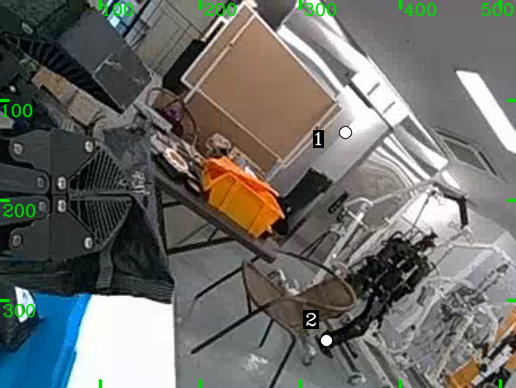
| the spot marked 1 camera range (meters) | 5.19 |
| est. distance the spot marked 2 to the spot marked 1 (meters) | 3.10 |
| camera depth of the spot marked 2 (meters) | 3.12 |
